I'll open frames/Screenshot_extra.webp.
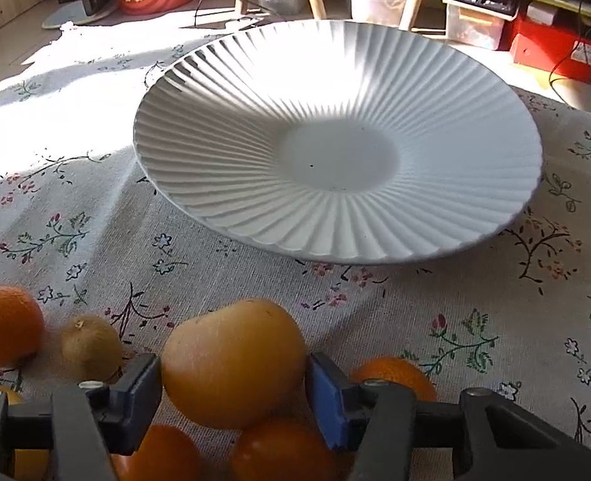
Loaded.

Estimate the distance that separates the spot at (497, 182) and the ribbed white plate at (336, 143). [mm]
97

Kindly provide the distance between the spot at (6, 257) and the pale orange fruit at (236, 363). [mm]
152

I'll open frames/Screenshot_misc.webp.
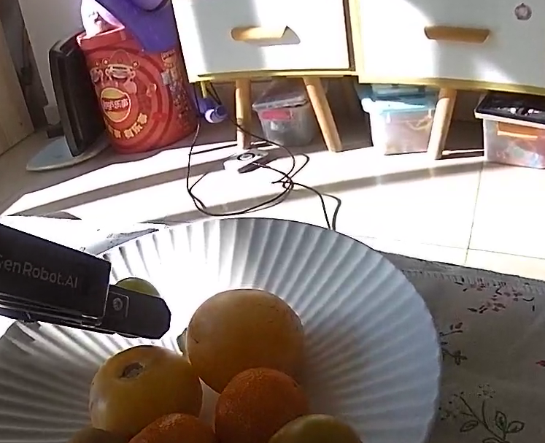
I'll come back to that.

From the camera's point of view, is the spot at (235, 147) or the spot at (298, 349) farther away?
spot at (235, 147)

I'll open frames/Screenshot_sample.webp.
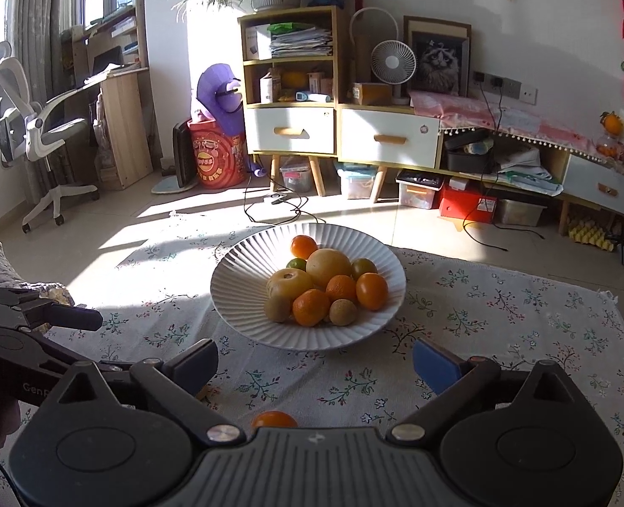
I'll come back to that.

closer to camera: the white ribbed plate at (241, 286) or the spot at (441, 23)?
white ribbed plate at (241, 286)

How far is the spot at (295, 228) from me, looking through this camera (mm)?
413

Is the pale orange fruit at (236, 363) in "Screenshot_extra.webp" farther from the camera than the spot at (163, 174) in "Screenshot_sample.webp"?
no

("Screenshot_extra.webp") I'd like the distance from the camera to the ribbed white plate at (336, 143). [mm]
262

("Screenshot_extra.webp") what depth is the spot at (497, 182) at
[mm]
200

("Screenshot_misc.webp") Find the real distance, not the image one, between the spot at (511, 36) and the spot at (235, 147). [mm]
668

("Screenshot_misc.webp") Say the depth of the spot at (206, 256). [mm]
291

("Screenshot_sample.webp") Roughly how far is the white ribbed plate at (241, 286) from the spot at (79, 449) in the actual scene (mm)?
304

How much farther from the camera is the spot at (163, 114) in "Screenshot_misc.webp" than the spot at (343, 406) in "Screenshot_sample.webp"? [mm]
1123

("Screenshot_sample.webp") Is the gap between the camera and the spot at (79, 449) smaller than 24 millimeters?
no

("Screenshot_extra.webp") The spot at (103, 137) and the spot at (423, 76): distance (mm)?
203

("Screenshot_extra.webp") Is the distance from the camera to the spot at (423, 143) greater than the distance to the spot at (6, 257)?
yes

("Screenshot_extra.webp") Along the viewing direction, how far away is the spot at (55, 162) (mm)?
255

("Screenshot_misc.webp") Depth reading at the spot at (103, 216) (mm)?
1131

